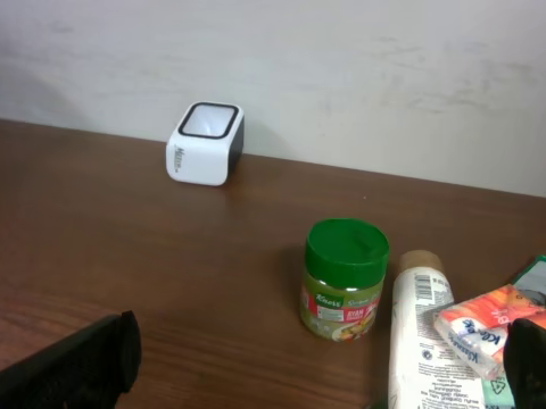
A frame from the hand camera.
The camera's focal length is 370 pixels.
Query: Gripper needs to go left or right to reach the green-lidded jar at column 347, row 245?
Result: right
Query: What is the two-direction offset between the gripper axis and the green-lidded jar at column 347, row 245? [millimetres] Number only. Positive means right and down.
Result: (26, 78)
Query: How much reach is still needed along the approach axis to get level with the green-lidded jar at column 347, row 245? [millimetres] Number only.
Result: 175
